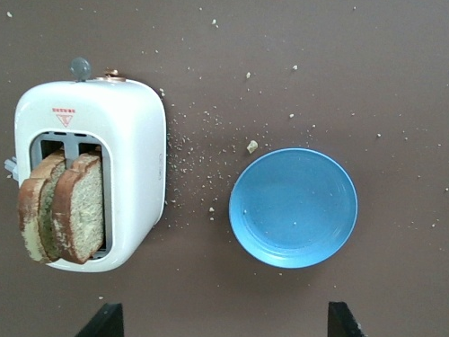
To grab the toaster, should the operator jog the gripper to the left or right, as seen in the camera image? Answer in JSON. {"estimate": "left"}
Is the blue plate located at x=293, y=199 neither left of the centre nor in the exact middle of the photo? Answer in JSON. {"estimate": "yes"}
Which side border of the image, right or left, has less space between it and the toaster? Answer in JSON. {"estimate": "left"}
